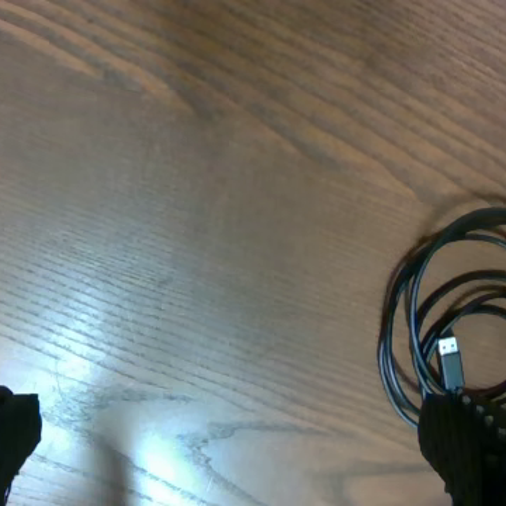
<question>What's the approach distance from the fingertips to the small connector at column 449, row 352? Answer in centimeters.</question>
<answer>19.5 centimeters</answer>
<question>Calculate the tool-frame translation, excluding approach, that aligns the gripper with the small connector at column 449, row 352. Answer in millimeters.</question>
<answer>Right: 158 millimeters, then down: 137 millimeters</answer>
